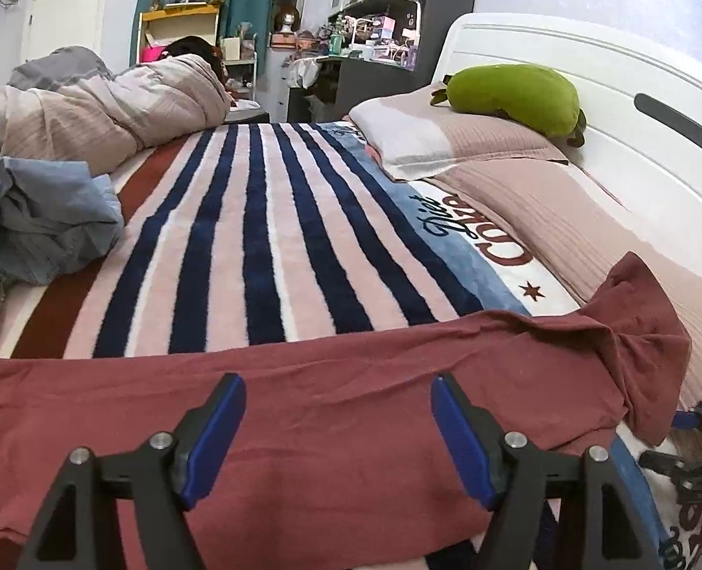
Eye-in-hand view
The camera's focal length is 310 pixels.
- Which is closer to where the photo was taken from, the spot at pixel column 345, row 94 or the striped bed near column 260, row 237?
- the striped bed near column 260, row 237
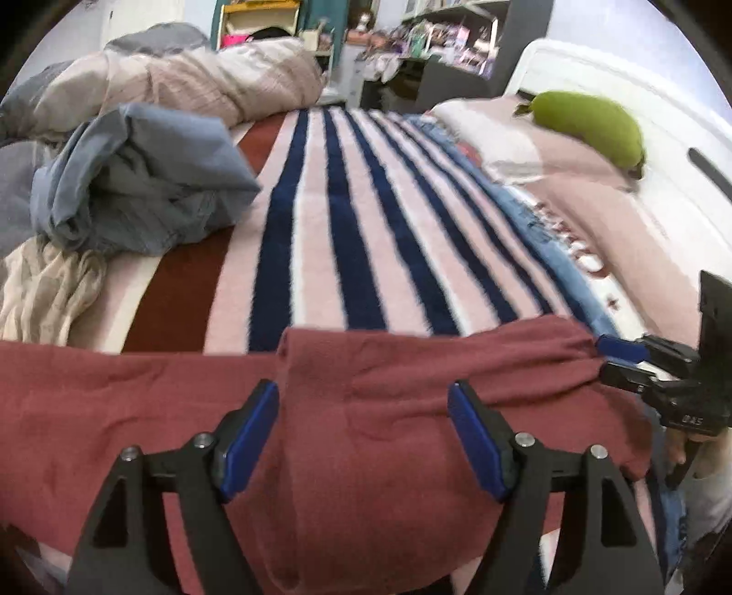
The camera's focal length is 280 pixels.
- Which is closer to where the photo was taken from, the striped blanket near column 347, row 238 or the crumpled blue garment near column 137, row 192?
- the crumpled blue garment
